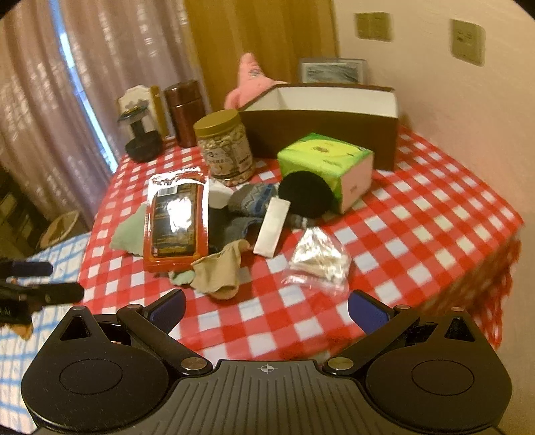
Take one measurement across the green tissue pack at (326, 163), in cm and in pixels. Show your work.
Real span ≈ 14.9 cm
Endpoints: (294, 142), (367, 190)
Span in the image = √((367 - 294)² + (190 - 142)²) = 87 px
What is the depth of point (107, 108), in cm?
128.4
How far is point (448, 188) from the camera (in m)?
0.387
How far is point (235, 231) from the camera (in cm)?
37.7
